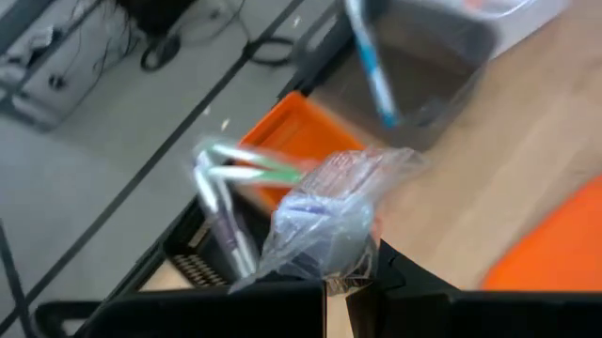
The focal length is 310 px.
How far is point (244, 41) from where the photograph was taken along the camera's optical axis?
1.79 meters

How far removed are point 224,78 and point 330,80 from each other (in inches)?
56.93

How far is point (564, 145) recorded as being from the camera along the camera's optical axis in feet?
1.01

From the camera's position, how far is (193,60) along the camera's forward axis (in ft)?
6.19

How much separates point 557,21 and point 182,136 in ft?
5.33

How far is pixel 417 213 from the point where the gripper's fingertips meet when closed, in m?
0.25

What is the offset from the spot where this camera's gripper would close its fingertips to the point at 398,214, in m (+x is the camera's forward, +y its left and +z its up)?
(0.228, -0.095, -0.028)

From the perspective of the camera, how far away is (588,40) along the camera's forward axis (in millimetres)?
340

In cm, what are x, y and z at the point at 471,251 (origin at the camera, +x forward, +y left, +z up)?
(30.1, -16.7, -7.9)

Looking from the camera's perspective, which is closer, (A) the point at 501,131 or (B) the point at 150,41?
(A) the point at 501,131

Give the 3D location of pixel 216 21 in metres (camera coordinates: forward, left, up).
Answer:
(1.958, 0.560, 0.978)

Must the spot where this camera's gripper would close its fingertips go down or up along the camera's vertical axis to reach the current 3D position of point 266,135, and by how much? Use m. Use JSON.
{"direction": "up", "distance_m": 0.065}

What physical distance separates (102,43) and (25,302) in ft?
5.99

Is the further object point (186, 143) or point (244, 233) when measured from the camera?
point (186, 143)

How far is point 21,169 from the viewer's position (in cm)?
205.8

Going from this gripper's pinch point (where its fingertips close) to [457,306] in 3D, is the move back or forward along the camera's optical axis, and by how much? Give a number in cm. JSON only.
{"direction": "back", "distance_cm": 7.4}

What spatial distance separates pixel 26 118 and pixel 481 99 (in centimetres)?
279.1

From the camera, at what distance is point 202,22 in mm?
2005

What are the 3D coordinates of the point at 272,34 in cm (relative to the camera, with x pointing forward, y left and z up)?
(173.2, 17.7, 78.8)

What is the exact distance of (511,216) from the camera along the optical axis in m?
0.30

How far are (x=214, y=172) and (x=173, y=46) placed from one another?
2.01 metres

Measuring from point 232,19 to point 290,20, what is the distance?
423 mm

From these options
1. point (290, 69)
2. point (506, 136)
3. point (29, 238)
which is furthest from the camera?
point (29, 238)

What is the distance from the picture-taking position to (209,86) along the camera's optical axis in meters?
1.75

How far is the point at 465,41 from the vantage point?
32.1 centimetres

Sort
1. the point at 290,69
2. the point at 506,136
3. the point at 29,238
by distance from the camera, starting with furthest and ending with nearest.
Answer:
the point at 29,238
the point at 290,69
the point at 506,136
